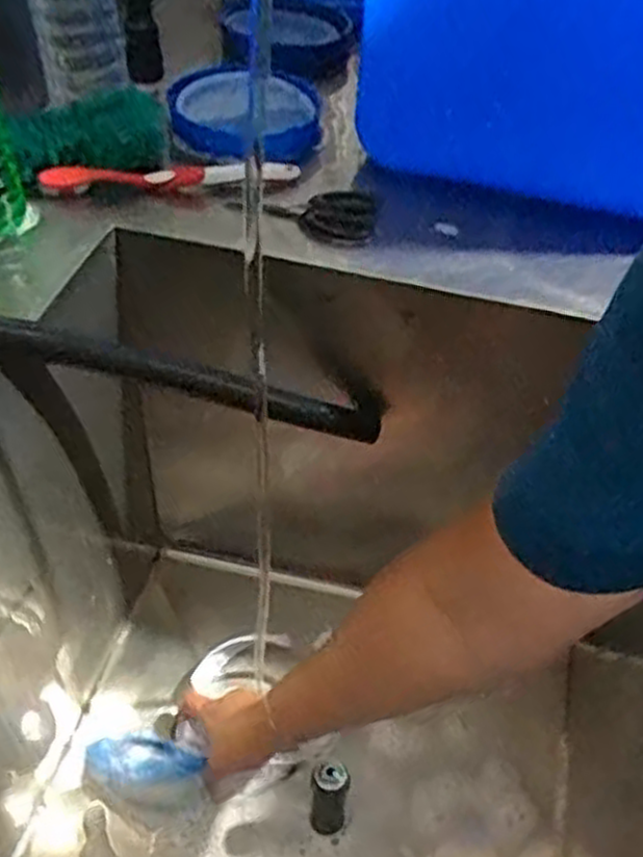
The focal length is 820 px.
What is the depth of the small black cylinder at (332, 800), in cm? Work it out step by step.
Opposite edges: (330, 762), (328, 837)
Physical size parallel to the image plane ~ 5.8 cm
Apparent size = sqrt((330 - 328)**2 + (837 - 762)**2) = 75 px
Depth = focal length * physical size / apparent size = 820 * 5.8 / 75 = 63.4 cm
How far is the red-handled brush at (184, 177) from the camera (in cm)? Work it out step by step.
Opposite edges: (37, 181), (300, 176)
Physical size parallel to the image plane ~ 19.0 cm
Apparent size = sqrt((300 - 37)**2 + (181 - 176)**2) = 263 px
Depth = focal length * physical size / apparent size = 820 * 19.0 / 263 = 59.2 cm
